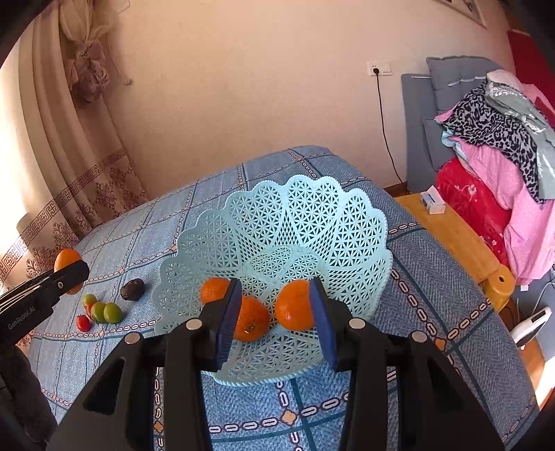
Distance of the wooden side table near (458,236) from the lens? In inches, please. Roughly is fine. Just the number.
26
Of the spot at pixel (171,87) and the spot at pixel (155,320), which has the smaller depth?
spot at pixel (155,320)
Is the spot at pixel (106,243) at a shallower depth than the dark fruit near (133,289)?
No.
Tell me the distance between the camera and the spot at pixel (417,229). In inches, please. Roughly is fine. Just the number.
8
